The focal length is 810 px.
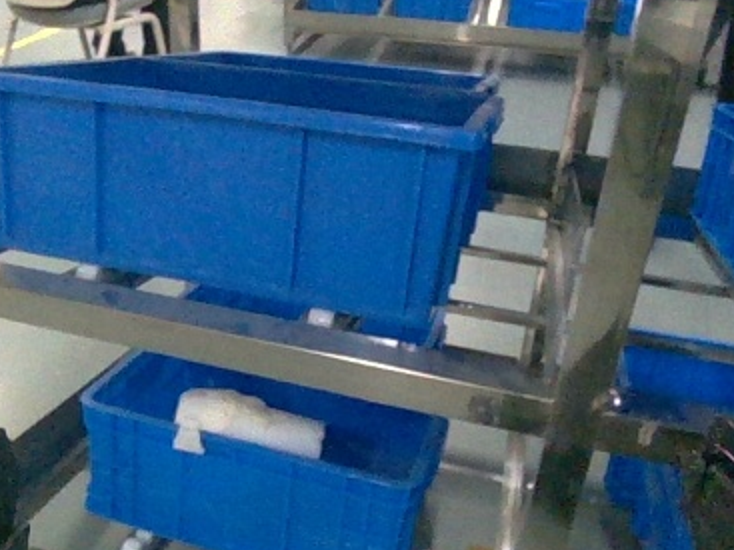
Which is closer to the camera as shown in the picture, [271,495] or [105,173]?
[105,173]

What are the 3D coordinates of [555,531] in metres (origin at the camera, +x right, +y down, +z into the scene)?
(0.156, 0.216, 0.697)

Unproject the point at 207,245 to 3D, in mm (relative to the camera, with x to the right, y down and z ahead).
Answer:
(-145, -27, 723)

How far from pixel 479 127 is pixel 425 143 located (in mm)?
55

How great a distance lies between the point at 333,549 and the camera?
3.096ft

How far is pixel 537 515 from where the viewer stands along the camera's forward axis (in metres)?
0.688

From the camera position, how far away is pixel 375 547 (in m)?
0.928

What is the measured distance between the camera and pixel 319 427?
0.954 metres

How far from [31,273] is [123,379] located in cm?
32.8

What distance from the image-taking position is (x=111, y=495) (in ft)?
3.271

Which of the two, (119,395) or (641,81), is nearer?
(641,81)

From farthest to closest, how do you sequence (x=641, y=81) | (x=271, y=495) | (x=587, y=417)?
(x=271, y=495) → (x=587, y=417) → (x=641, y=81)

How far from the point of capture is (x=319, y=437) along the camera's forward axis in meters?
0.944

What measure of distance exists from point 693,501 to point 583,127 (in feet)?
4.110

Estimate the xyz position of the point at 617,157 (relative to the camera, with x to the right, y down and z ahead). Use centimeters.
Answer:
(15.8, -7.5, 53.4)

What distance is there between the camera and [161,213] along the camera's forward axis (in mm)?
722

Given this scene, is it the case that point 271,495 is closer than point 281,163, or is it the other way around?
point 281,163

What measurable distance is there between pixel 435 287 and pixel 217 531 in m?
0.482

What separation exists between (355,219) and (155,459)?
457 mm

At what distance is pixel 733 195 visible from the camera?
1.009 meters

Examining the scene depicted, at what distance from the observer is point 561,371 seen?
0.619 meters

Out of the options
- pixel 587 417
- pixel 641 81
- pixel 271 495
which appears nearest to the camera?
pixel 641 81

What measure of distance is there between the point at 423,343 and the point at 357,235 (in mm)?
117
